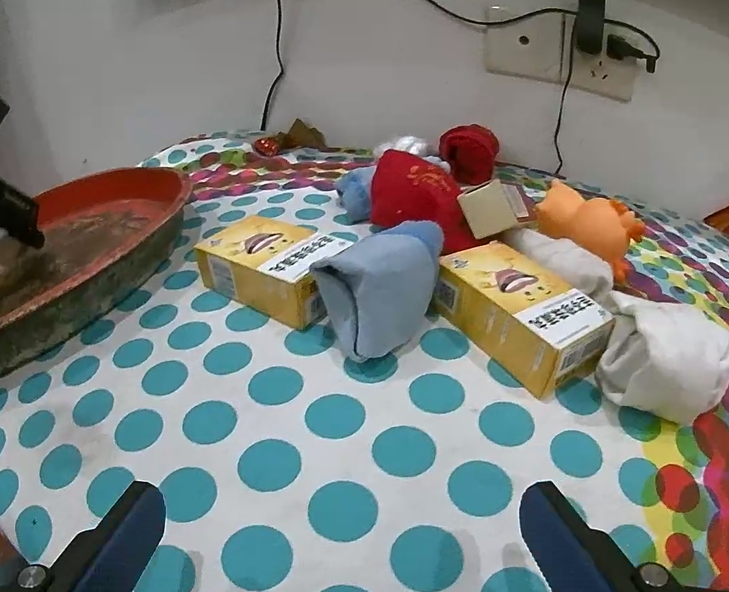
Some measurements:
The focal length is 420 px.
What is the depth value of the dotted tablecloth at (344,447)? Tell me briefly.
Roughly 157 mm from the viewpoint.
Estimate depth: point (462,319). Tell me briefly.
That's 213 mm.
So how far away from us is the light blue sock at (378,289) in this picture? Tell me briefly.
It's 183 mm away.
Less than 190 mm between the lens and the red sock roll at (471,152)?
no
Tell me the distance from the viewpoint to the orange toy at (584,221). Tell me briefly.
Estimated at 258 mm.
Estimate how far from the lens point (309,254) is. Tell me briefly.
That's 223 mm.
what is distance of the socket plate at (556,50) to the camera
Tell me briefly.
Somewhere near 375 mm.
